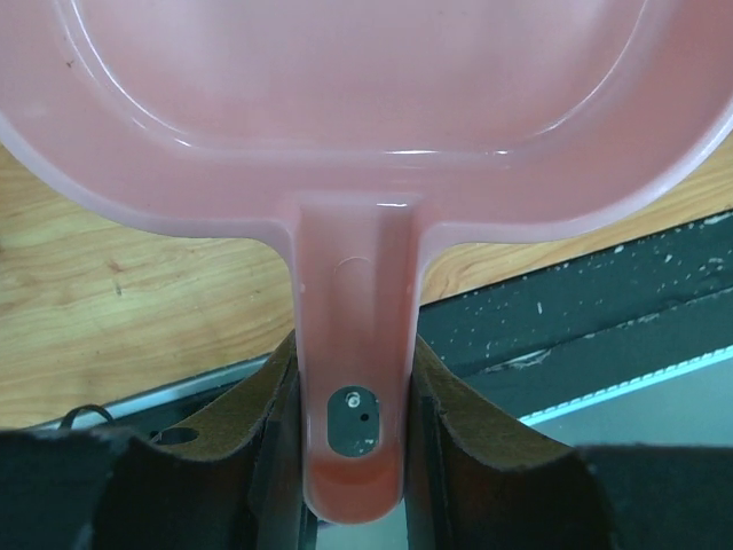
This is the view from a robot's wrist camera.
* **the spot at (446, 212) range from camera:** 95 millimetres
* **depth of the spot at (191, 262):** 311 millimetres
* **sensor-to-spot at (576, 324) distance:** 377 millimetres
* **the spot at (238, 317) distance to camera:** 330 millimetres
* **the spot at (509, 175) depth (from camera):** 106 millimetres
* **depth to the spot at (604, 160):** 98 millimetres
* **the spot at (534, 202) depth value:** 97 millimetres
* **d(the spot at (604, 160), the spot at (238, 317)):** 271 millimetres
